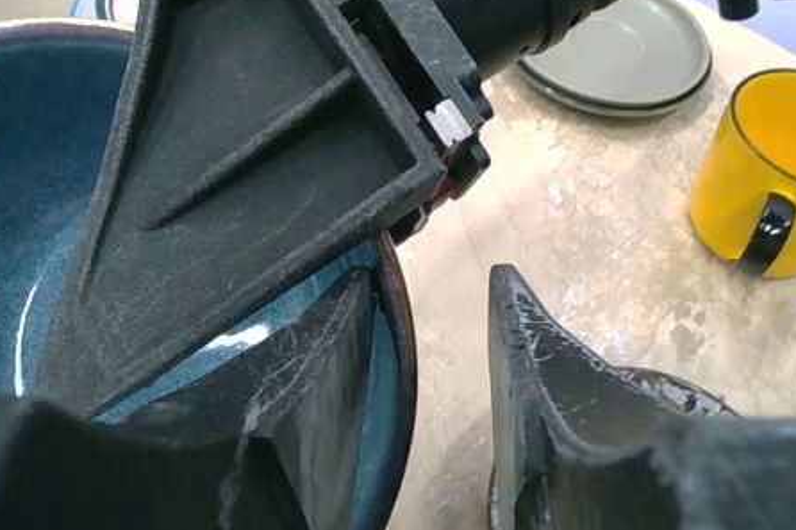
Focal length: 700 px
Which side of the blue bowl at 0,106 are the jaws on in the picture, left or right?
right

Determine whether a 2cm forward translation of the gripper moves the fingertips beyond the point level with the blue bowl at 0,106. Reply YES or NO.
NO

